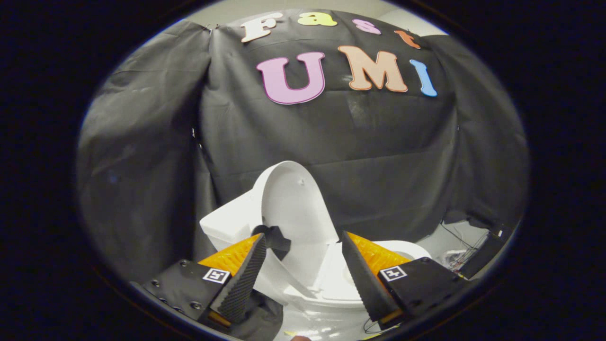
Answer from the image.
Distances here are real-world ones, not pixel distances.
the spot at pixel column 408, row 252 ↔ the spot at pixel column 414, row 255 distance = 3 cm
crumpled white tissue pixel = Not visible
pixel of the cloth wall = column 360, row 137
